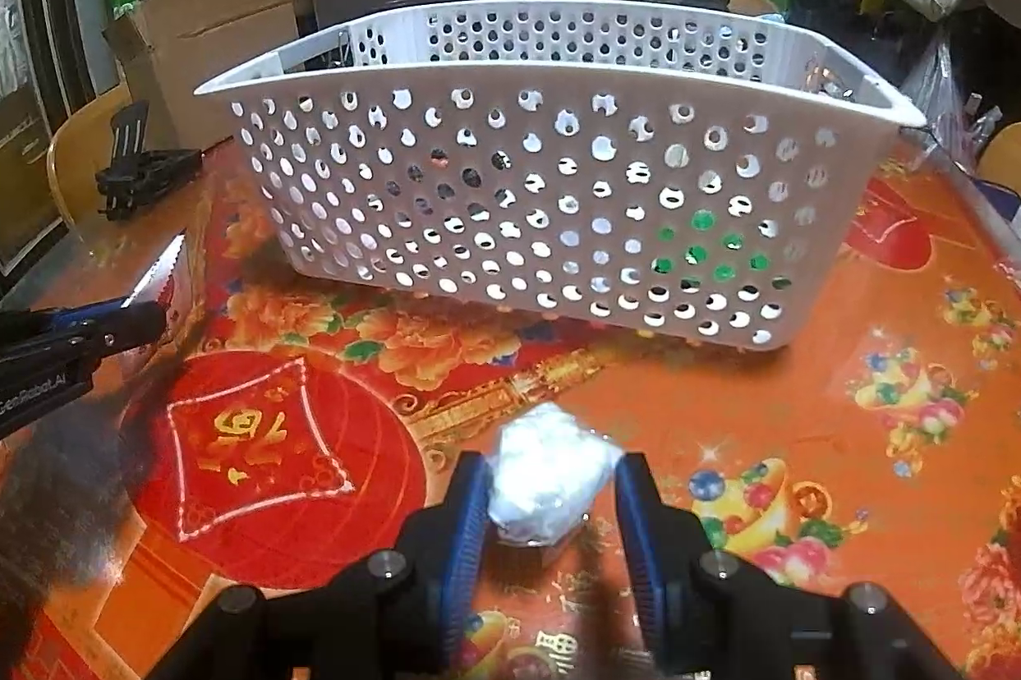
<question>Set down on a tray, which would leave less free space on it, the basket seen at (557, 183) or the white crumpled soft wad seen at (549, 479)?</question>
<answer>the basket</answer>
<question>If I'm setting the basket seen at (557, 183) down, will it need more room than the white crumpled soft wad seen at (549, 479)?</question>
<answer>yes</answer>
